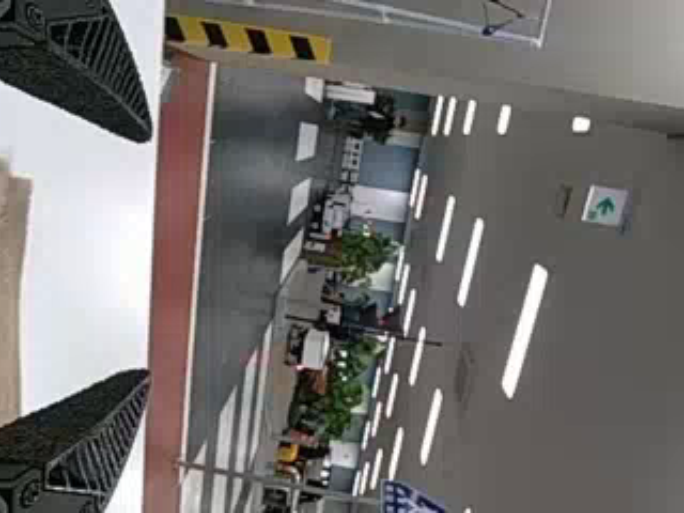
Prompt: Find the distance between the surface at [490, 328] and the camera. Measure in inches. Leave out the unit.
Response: 207

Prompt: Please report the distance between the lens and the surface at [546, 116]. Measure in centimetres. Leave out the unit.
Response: 464

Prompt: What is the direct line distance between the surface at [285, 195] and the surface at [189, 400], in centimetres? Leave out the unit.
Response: 335

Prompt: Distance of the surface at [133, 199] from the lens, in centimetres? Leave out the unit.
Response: 49

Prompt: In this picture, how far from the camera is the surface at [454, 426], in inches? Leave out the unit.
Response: 235

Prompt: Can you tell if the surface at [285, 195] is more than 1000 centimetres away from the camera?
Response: No

